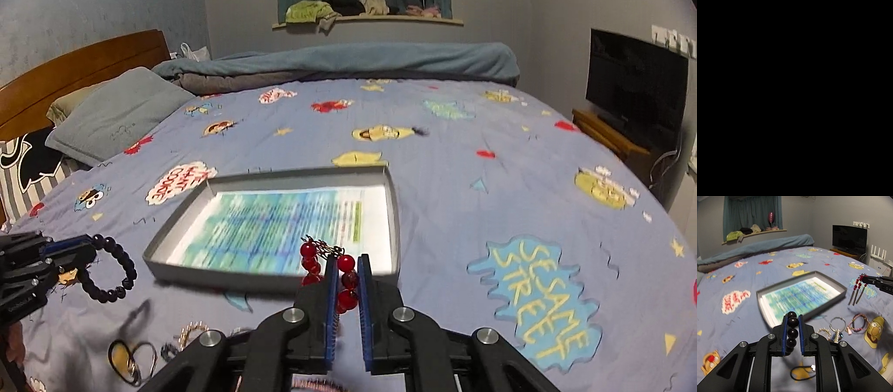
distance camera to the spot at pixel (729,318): 26.6 centimeters
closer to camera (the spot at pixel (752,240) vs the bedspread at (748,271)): the bedspread at (748,271)
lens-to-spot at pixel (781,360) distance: 16.9 centimeters
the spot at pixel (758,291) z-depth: 33.9 centimeters
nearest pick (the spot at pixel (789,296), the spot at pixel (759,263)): the spot at pixel (789,296)
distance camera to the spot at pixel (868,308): 25.8 centimeters
